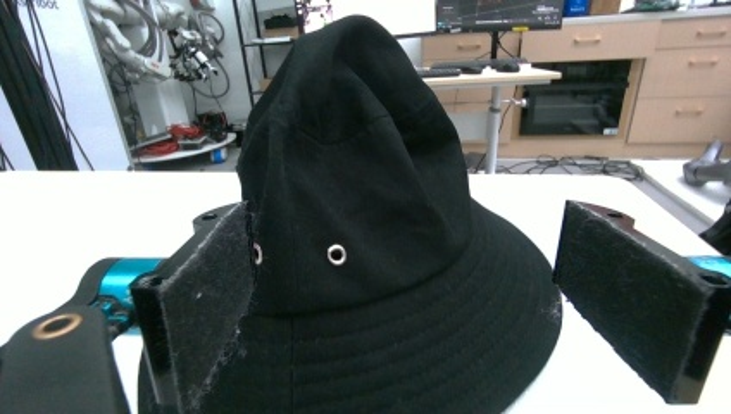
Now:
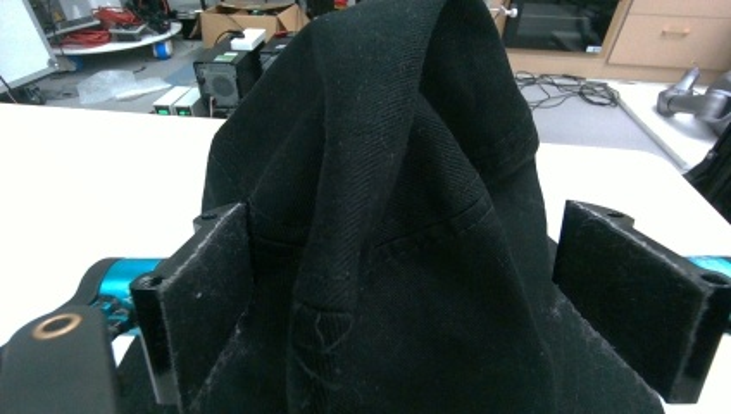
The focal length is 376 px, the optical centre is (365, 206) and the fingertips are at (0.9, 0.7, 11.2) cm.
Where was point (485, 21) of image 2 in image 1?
[391, 42]
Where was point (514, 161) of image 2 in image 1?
[421, 115]
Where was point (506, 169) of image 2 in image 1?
[415, 119]
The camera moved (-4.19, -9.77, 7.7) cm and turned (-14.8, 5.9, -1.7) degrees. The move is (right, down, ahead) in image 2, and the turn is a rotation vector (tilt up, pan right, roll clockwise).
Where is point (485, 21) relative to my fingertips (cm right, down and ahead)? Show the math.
Match in image 1: (391, 42)
Lens distortion: small
With the camera's turn undone = (391, 42) rotated by (14.8, -5.9, 1.7) degrees = (360, -91)
Disparity in x = 360 − 485 = -125 px
Pixels from centre = 360 − 365 = -5 px
Depth = (focal length × move right − pixels from centre × move ahead) / disparity = (376 × (-4.19) − (-5) × 7.7) / (-125) = (-1575.44 − (-38.5)) / (-125) = -1536.94 / (-125) = 12.3 cm
Right of the camera = (x − centre x) × depth / focal length = (485 − 365) × 12.3 / 376 = 3.9 cm
Down from the camera = (y − centre y) × depth / focal length = (21 − 206) × 12.3 / 376 = -6.1 cm
Offset = (right, down, depth) − fingertips = (3.9, -6.1, 12.3) − (0.9, 0.7, 11.2) = (3.0, -6.8, 1.1) cm
Between the fingers? no
